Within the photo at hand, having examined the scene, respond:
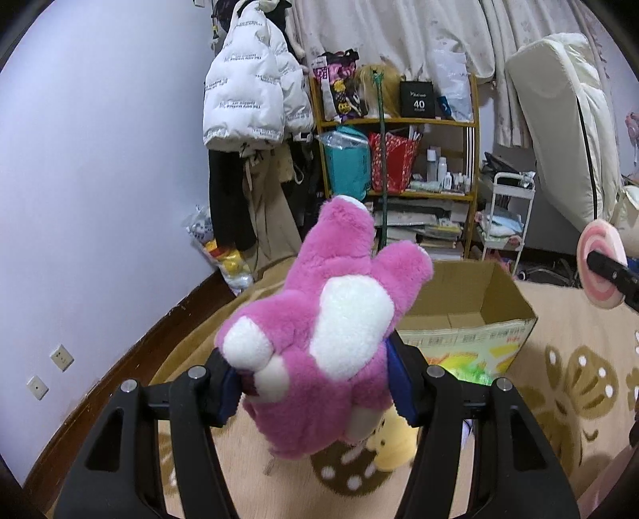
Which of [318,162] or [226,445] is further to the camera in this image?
[318,162]

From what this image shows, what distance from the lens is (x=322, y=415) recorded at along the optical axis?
0.081 meters

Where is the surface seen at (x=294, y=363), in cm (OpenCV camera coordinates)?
(-0.7, 3.6, 8.2)

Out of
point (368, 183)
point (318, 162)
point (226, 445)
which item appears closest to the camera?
point (226, 445)

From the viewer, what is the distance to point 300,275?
100 mm

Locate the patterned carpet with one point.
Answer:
[571, 379]

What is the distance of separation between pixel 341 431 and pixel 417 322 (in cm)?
33.7

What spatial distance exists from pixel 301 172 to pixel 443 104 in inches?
29.26

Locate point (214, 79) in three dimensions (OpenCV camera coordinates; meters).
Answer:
(-0.344, -0.617, 0.616)

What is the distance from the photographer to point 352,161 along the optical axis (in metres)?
0.930

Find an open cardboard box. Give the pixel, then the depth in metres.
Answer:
(471, 319), 0.359 metres

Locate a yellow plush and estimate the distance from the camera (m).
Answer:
(393, 443), 0.190 m

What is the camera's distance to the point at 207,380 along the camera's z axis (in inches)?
2.71

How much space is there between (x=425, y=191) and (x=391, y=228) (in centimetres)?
24.1

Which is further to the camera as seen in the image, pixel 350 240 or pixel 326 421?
pixel 350 240

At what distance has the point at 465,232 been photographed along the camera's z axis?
3.283ft

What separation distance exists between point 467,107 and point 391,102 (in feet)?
1.062

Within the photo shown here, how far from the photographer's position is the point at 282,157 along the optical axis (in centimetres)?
103.5

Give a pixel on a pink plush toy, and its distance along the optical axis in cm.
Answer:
[328, 347], 8.6 cm

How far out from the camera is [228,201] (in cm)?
96.4

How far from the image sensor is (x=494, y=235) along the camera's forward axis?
79.5 cm
